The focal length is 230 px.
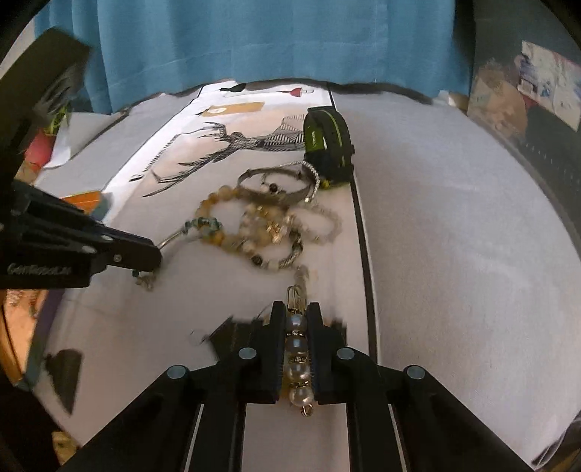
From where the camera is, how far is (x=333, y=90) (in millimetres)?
432

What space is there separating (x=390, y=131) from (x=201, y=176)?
10.21 inches

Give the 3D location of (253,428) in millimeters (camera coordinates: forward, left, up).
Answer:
(87, 19, -98)

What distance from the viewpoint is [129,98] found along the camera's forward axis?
472 millimetres

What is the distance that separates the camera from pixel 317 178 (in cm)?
19.1

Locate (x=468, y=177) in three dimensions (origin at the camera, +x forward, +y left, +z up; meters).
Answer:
(0.217, -0.218, 0.075)

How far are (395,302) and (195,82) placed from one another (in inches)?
24.88

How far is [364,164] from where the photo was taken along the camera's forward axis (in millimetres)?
227

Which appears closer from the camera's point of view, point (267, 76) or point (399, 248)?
point (399, 248)

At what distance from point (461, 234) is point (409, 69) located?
437mm

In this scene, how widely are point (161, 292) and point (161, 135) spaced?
0.315m

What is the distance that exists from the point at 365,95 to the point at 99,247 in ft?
1.698

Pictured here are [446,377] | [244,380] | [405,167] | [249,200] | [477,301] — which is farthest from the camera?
[405,167]

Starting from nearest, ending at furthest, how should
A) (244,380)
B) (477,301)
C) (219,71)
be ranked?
(244,380) < (477,301) < (219,71)

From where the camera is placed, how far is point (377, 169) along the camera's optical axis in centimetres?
22.1

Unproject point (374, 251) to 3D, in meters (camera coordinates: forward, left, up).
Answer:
(0.156, -0.059, -0.010)

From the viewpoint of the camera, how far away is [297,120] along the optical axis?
311 mm

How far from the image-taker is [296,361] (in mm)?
91

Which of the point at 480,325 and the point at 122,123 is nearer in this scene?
the point at 480,325

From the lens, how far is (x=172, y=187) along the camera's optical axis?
0.220 meters

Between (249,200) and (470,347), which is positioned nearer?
(470,347)

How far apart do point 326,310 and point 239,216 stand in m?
0.102

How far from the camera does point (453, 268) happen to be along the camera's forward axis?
5.54 inches
